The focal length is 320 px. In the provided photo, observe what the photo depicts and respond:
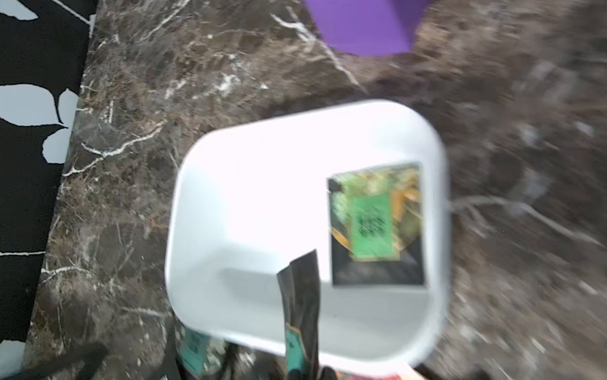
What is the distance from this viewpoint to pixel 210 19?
0.45 m

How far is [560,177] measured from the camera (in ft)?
0.70

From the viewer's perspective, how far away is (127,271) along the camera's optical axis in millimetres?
442

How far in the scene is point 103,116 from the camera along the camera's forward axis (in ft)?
1.83

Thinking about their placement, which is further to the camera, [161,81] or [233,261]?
[161,81]

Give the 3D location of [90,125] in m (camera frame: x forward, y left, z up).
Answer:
(0.577, 0.377, 0.105)

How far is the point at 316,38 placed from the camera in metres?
0.34

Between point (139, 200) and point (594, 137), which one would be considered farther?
point (139, 200)

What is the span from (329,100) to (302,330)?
0.808ft

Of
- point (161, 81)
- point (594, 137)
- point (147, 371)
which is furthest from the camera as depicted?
point (161, 81)

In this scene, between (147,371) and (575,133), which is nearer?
(575,133)

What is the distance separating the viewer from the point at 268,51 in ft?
1.24

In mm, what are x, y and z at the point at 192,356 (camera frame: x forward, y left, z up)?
(330, 113, -158)

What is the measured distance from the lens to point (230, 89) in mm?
400

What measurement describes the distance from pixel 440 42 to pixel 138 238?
1.375ft

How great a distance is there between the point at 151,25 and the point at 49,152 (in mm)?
296

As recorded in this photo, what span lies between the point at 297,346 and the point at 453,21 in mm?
272

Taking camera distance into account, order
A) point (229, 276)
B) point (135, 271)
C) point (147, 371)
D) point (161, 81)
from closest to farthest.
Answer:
point (229, 276)
point (147, 371)
point (135, 271)
point (161, 81)

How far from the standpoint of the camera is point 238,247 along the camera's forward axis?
1.107 feet

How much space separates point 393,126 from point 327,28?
13.2cm

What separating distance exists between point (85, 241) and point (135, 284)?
15.3cm

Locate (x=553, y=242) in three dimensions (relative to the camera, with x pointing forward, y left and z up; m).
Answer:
(0.210, -0.162, -0.032)

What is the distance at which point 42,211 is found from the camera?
0.59 m
